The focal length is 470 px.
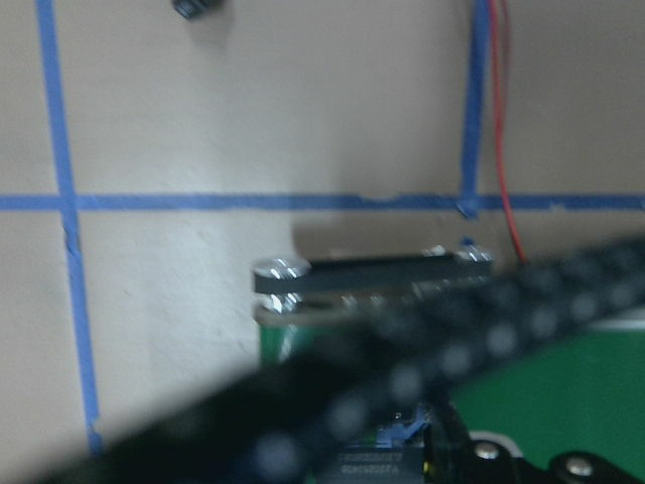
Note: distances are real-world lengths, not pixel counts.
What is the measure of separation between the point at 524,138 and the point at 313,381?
203 mm

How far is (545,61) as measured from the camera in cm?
25.8

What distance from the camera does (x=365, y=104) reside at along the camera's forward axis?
0.873 feet

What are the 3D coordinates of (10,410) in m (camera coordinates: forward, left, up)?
(0.317, 0.215, -0.114)

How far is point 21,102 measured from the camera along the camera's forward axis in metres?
0.271

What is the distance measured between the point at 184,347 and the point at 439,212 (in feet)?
0.599

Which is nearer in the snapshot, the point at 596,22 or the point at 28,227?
the point at 596,22

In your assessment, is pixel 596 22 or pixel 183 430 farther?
pixel 596 22

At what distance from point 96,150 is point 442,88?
8.05 inches

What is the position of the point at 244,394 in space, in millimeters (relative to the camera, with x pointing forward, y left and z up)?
(133, 23, -43)

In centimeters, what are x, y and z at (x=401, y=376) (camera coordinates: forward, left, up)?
(14.3, -2.3, -4.1)

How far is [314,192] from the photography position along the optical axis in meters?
0.278

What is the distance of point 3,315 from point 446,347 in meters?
0.289

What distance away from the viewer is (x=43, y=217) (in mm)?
286

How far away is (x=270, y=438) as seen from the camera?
12.1 centimetres

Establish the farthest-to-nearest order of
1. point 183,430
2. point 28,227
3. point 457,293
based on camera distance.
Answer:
1. point 28,227
2. point 457,293
3. point 183,430

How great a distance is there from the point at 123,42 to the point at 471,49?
0.194m

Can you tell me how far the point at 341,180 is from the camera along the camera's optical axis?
0.276 meters

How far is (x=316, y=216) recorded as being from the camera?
0.923ft

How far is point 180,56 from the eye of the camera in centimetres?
26.3

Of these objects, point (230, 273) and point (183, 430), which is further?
point (230, 273)

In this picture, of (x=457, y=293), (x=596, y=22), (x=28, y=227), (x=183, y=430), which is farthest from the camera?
(x=28, y=227)

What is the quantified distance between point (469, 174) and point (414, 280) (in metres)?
0.081
